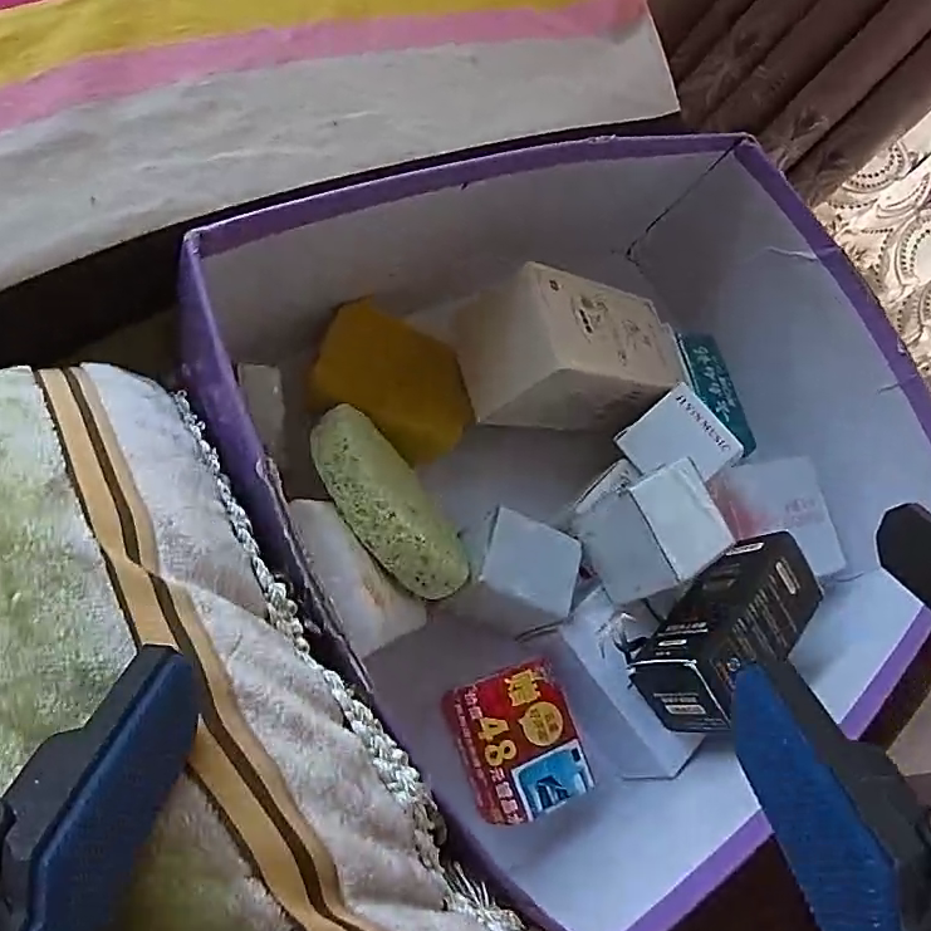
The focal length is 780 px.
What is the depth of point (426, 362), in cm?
32.5
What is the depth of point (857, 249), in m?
1.033
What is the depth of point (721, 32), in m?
0.893
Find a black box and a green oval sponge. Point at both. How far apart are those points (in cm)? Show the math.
Black box: at (758, 596), depth ≈ 28.6 cm
Green oval sponge: at (381, 499), depth ≈ 25.2 cm
Offset in the image plane ≈ 14.9 cm
Depth offset = 28.6 − 25.2 = 3.4 cm
Straight-line distance = √(offset in the image plane² + depth offset²) = √(14.9² + 3.4²) = 15.3 cm
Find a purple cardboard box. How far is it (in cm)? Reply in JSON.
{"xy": [695, 221], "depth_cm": 40.4}
